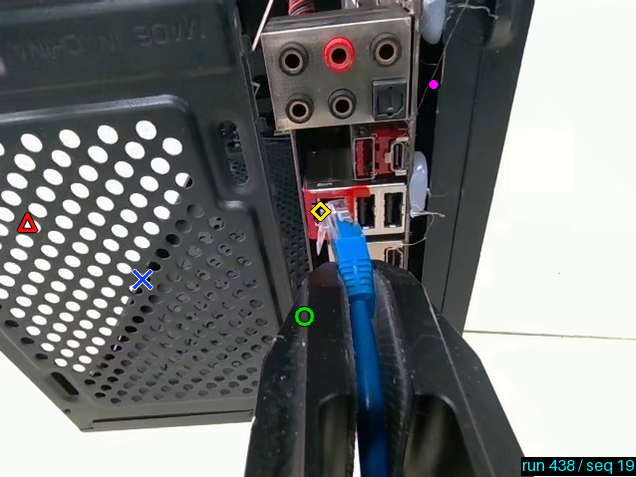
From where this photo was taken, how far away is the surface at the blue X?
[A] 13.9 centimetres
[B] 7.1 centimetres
A

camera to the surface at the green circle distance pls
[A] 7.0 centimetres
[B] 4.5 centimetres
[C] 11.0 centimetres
A

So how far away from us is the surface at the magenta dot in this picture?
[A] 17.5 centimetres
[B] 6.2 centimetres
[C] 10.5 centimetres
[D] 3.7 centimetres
C

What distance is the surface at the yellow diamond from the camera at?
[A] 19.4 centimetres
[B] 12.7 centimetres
B

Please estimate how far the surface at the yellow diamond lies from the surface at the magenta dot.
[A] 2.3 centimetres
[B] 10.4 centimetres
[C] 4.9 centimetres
C

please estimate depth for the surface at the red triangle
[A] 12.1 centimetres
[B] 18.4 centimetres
A

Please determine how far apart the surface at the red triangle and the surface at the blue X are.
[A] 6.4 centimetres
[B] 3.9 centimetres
B

